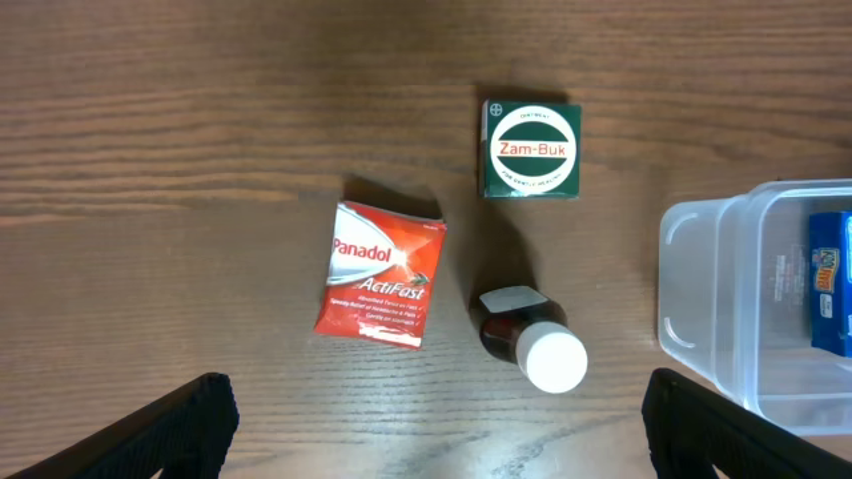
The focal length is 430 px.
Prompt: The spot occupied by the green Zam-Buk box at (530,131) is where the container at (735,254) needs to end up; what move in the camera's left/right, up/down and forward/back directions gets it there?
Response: Left: 97 millimetres, then up: 78 millimetres, then forward: 52 millimetres

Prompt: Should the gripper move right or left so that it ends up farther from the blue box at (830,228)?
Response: Left

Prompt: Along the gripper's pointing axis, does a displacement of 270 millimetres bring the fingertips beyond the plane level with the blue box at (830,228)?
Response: Yes

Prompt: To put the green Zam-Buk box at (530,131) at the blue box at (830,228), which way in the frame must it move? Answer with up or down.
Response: Down

